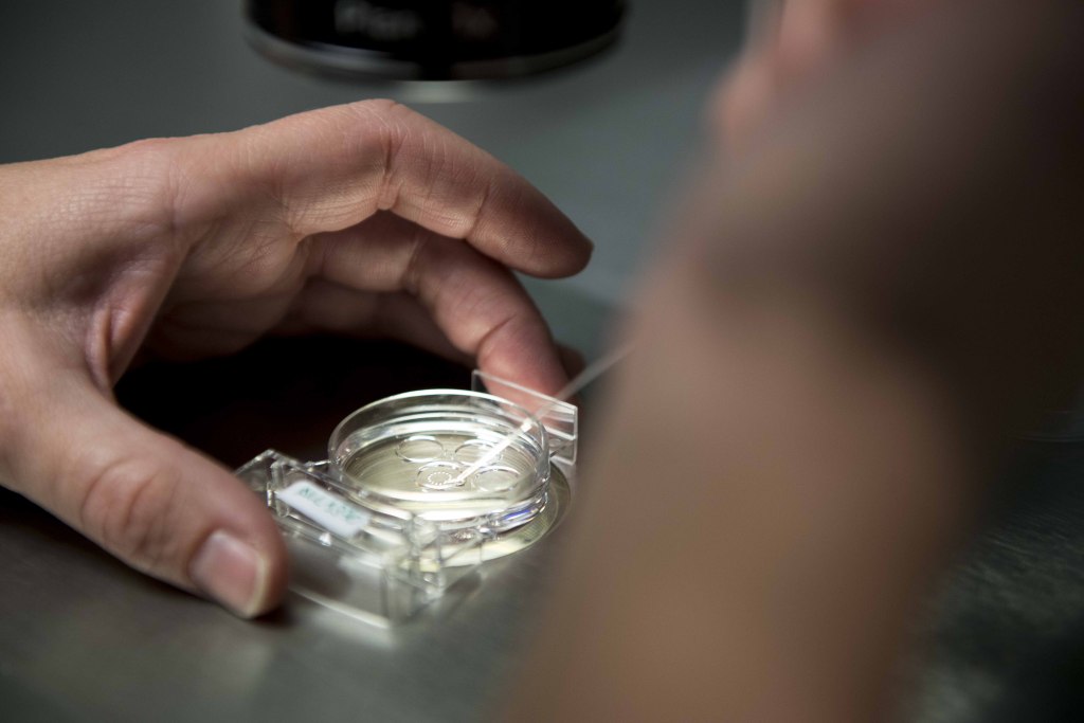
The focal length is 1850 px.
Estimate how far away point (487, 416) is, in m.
0.371
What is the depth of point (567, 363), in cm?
39.7
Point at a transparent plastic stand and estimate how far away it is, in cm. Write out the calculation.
Location: (418, 514)
Opposite edges: (291, 557), (575, 411)
Size in pixels = √((575 − 291)² + (557 − 411)²) = 319 px
True size ≈ 5.8 cm
Distance = focal length × true size / size in pixels = 1850 × 5.8 / 319 = 33.6 cm
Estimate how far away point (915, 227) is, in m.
0.236
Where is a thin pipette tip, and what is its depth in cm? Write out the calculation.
Location: (559, 396)
Opposite edges: (453, 483), (629, 344)
Size in pixels = √((629 − 453)² + (483 − 344)²) = 224 px
True size ≈ 4.7 cm
Distance = focal length × true size / size in pixels = 1850 × 4.7 / 224 = 38.8 cm
